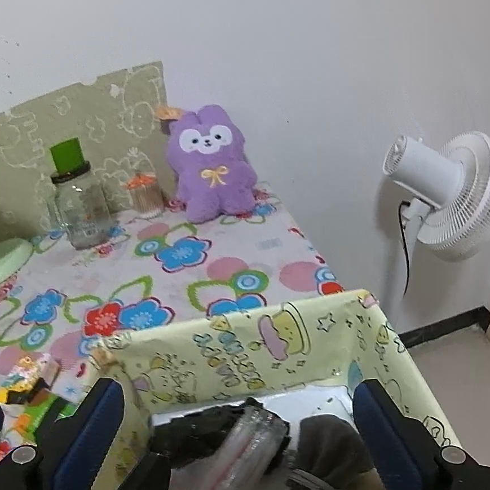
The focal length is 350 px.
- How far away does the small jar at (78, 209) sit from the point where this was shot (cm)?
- 52 cm.
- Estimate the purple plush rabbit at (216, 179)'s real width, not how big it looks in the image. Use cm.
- 12 cm.
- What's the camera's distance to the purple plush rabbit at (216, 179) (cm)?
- 54 cm.
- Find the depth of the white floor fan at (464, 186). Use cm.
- 54 cm.
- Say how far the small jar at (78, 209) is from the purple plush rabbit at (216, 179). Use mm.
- 234 mm.
